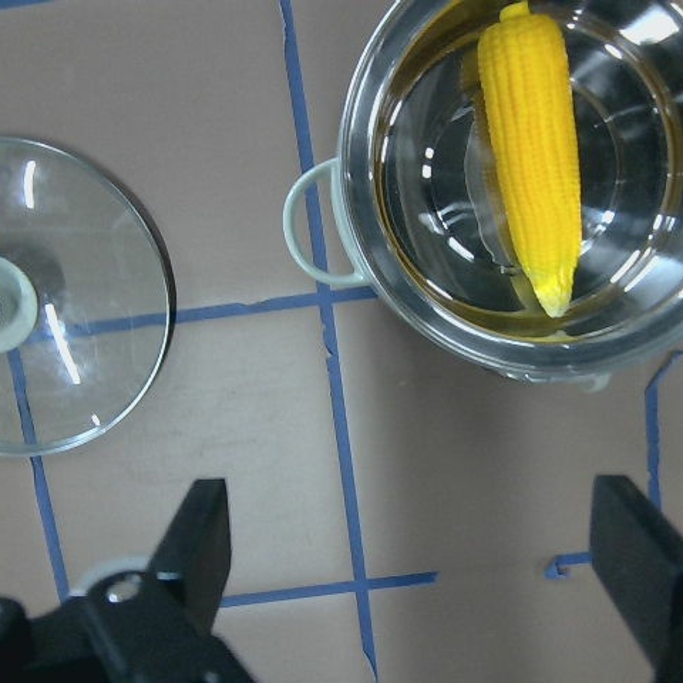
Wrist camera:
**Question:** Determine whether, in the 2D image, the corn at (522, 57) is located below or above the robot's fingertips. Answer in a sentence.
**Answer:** The corn at (522, 57) appears above the robot's fingertips in the 2D image.

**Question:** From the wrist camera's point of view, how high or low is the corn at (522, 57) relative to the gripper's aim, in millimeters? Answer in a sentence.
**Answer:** In the gripper frame, the vertical correction needed to align with the corn is 149 mm up.

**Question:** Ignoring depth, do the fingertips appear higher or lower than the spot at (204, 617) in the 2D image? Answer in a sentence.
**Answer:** The fingertips are higher in the 2D image.

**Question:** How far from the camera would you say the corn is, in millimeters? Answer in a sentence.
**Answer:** Seen from the camera, the corn lies at a depth of 376 mm.

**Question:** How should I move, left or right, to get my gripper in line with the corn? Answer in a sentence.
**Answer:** Aligning the TCP with the corn requires a shift to the right.

